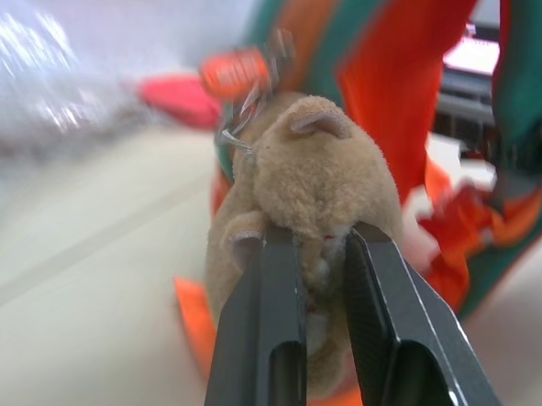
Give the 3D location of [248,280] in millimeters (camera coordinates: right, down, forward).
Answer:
(-4, 15, 70)

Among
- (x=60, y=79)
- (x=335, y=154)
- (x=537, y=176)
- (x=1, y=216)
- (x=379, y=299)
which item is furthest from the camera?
(x=60, y=79)

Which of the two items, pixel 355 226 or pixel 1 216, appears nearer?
pixel 355 226

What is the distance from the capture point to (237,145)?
0.372 ft

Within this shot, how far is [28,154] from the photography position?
34.3 cm

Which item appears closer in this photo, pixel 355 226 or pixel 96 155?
pixel 355 226

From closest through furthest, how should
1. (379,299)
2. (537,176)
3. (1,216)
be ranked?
(379,299), (537,176), (1,216)

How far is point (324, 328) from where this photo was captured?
8.9 centimetres

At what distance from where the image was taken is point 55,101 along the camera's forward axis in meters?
0.360

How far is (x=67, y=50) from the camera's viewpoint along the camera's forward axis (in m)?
0.402

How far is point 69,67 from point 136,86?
0.319ft

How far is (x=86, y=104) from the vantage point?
38.9 cm

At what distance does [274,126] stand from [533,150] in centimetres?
14.2

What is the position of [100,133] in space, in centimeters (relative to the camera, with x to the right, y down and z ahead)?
(-19.1, -7.8, 40.6)

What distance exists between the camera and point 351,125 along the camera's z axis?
0.324 feet

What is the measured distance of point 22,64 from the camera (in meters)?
0.368

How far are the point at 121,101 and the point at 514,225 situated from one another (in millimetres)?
427

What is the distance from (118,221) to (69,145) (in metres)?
0.140

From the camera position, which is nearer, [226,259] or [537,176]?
[226,259]

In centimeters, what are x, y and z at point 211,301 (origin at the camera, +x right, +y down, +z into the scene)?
(-1.6, 2.7, 9.9)

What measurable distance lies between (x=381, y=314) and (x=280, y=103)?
0.077 meters

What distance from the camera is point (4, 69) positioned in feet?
1.169

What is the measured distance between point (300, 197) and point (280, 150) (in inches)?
0.57
